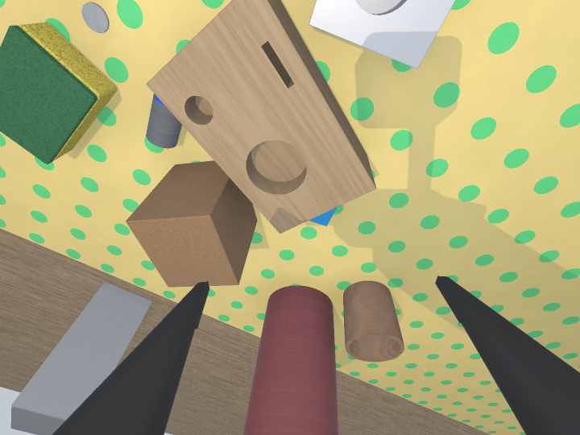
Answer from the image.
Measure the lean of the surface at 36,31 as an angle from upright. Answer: 1°.
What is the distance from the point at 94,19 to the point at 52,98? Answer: 67 millimeters.
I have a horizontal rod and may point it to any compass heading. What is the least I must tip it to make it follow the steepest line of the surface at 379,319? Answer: 89°.
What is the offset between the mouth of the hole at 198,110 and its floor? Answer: 20 millimeters.
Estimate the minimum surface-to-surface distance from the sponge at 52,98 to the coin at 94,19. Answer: 22 millimeters.
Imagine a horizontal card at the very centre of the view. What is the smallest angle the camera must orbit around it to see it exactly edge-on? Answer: 51°.
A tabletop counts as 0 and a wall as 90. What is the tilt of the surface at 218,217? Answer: 90°.
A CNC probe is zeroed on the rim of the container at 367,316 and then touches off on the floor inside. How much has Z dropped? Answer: 68 millimeters.
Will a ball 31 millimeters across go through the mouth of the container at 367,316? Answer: Yep.
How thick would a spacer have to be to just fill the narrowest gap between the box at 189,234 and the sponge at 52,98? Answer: 74 millimeters.
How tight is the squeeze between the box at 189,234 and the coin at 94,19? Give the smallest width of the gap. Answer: 114 millimeters.
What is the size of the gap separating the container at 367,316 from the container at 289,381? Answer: 15 millimeters.
